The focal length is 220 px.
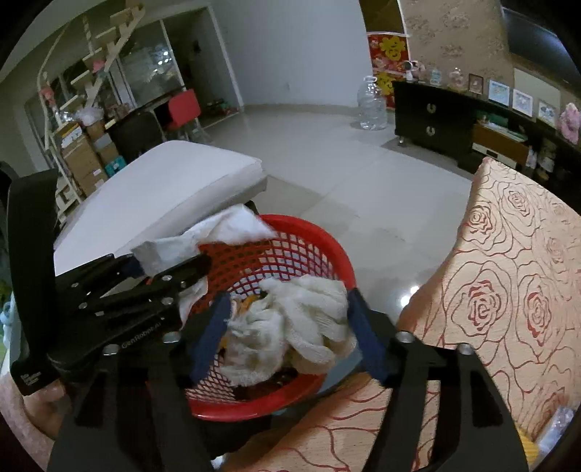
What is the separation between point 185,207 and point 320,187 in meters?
0.80

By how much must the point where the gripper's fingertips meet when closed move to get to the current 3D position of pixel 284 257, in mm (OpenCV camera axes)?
(-6, -16, 127)

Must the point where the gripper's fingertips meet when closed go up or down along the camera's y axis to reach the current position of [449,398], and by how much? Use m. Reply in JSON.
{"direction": "down", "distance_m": 0.020}

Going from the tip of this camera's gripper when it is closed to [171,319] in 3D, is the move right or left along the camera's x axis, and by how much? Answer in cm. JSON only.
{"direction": "left", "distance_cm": 6.4}

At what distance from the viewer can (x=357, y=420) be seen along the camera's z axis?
13.2 centimetres

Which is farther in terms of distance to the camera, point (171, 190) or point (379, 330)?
point (171, 190)

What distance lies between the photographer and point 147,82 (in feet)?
6.90

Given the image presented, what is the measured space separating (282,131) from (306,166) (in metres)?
0.81

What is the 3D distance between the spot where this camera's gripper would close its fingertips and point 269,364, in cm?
4.0

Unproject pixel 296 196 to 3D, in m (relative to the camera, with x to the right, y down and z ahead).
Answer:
(0.036, -0.205, 1.076)

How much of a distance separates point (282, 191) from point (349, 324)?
107.4 cm

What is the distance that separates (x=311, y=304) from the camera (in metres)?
0.12

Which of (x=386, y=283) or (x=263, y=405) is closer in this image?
(x=263, y=405)

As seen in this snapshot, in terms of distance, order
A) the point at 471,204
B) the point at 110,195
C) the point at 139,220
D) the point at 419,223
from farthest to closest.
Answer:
the point at 419,223 > the point at 110,195 > the point at 139,220 > the point at 471,204

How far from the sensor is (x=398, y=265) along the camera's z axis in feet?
2.23

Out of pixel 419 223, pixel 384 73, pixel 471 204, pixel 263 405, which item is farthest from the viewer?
pixel 384 73

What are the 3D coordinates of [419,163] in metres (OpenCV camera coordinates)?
(0.735, -0.424, 1.057)

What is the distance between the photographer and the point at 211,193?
1.399 feet

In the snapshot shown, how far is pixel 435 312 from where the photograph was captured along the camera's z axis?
0.587 feet

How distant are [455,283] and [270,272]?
0.22 metres

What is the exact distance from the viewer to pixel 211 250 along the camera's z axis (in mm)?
255

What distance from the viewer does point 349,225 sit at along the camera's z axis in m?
0.86

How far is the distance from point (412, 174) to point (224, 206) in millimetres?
987

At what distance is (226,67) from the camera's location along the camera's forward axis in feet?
8.62

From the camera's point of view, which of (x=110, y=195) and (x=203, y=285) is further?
(x=110, y=195)

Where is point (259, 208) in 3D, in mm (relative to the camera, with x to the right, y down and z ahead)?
(-142, -151, 1079)

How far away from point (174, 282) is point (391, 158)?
1.32m
